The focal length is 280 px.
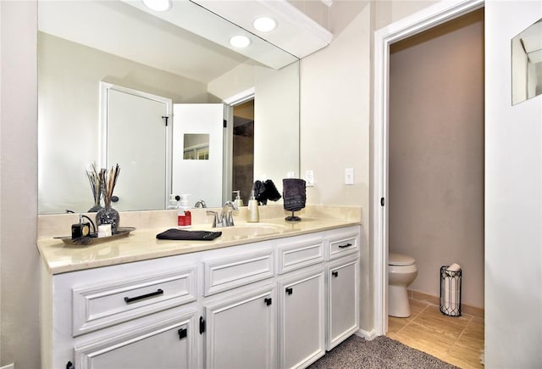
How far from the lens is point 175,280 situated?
101cm

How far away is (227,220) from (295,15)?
57.1 inches

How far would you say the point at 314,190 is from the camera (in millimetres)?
2281

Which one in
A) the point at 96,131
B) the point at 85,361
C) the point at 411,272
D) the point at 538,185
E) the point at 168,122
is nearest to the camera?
the point at 85,361

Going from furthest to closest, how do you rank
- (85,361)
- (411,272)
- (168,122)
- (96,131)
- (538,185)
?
(411,272) > (168,122) > (96,131) > (538,185) > (85,361)

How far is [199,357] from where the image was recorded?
1.07m

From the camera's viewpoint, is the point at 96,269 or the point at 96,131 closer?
the point at 96,269

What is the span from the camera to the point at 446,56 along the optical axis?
8.16ft

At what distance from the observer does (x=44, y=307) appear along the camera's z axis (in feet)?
3.47

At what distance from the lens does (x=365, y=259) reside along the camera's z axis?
6.38ft

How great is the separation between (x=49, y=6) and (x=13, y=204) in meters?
0.94

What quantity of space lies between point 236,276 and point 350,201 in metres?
1.13

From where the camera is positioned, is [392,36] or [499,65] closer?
[499,65]

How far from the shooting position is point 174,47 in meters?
1.77

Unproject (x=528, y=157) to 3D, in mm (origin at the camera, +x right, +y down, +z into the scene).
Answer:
(1188, -125, 1271)

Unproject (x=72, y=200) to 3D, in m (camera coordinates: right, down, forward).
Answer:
(-0.97, 0.08, 1.34)

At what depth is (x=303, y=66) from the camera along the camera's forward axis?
2.39 meters

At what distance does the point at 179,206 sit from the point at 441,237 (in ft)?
7.55

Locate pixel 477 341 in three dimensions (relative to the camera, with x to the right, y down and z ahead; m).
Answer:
(1.41, 1.07, 1.88)

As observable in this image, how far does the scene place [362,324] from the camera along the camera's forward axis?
194 centimetres

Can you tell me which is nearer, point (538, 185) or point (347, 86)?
point (538, 185)

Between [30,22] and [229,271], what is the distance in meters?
1.41

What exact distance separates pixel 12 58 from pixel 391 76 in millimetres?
2976
